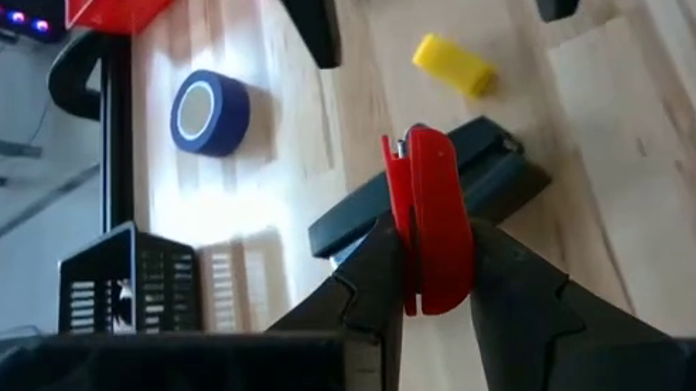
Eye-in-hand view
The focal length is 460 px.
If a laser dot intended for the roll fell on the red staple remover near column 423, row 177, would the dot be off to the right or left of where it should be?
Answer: Right
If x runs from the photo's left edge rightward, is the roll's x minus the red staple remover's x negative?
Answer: Yes
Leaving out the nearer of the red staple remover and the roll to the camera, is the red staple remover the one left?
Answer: No
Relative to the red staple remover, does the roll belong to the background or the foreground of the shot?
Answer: The background
